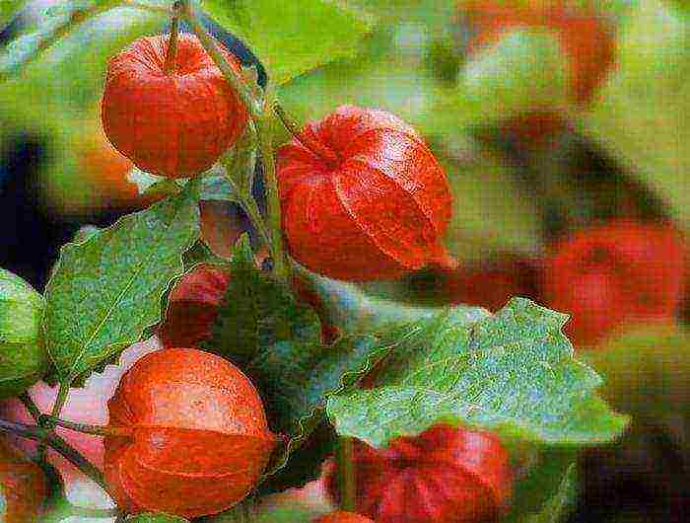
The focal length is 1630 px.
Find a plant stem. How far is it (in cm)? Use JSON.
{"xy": [272, 188], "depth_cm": 41.2}
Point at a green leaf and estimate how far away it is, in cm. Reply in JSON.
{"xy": [484, 384], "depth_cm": 37.4}
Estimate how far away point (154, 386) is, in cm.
38.9
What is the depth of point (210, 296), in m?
0.450
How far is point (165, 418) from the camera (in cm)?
38.4
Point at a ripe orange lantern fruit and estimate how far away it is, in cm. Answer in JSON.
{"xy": [362, 196], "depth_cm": 41.3}
